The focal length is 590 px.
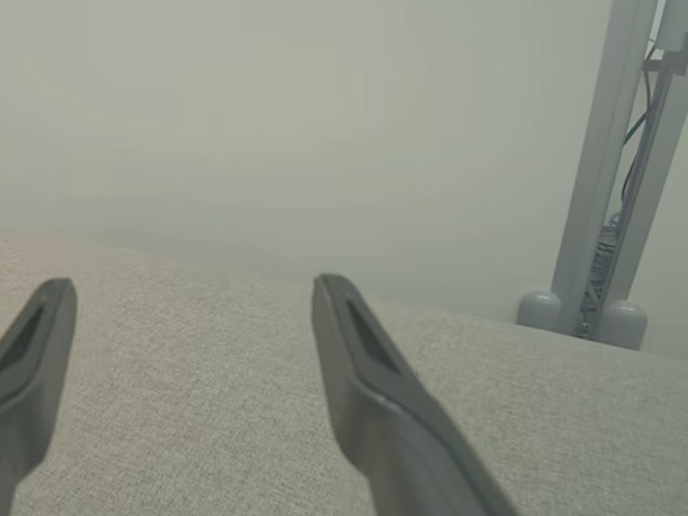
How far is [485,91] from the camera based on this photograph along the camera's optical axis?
60.3 cm

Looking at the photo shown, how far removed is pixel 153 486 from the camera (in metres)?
0.254

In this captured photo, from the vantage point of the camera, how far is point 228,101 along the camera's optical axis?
0.664m

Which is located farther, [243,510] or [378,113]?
[378,113]

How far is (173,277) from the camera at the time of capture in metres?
0.442

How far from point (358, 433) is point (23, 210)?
89.3 centimetres

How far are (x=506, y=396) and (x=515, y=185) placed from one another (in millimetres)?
342

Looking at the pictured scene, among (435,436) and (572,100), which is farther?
(572,100)

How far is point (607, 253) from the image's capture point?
66.6 cm

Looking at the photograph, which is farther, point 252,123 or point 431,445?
point 252,123

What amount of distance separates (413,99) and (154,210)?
36.0cm

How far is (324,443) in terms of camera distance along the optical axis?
0.292 meters

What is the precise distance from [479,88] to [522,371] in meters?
0.327

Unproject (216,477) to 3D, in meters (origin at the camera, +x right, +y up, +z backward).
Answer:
(-0.057, -0.100, -0.264)

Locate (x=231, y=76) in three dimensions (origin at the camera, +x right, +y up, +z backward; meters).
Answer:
(-0.124, 0.204, -0.649)

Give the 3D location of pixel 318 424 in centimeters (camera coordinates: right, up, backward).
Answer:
(-1.4, -8.3, -30.2)

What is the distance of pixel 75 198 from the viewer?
2.578 ft

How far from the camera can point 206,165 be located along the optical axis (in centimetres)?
70.9

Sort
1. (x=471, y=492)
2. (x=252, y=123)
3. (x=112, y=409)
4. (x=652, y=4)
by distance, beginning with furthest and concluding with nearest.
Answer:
(x=252, y=123), (x=652, y=4), (x=112, y=409), (x=471, y=492)

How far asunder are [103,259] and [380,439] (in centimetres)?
42.9

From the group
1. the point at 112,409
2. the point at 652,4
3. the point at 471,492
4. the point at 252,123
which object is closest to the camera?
the point at 471,492

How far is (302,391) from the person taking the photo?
0.325 m

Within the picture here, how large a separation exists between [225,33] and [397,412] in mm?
622
